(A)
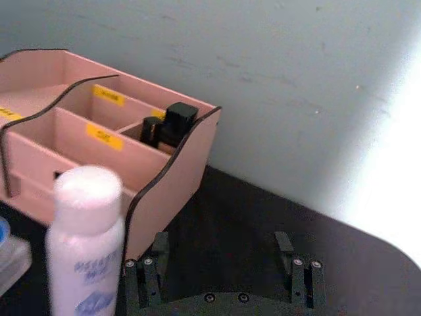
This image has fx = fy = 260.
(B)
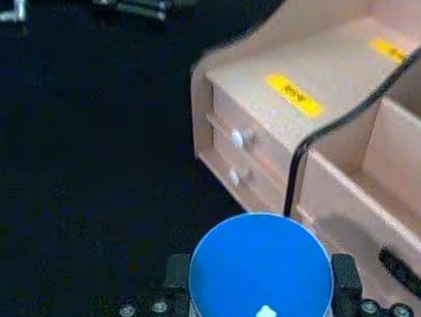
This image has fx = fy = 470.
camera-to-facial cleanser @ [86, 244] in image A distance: 144 mm
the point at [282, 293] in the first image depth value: 282 mm
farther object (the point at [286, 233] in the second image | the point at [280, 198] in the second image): the point at [280, 198] in the second image
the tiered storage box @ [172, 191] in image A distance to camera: 290 mm
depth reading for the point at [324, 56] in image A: 365 mm
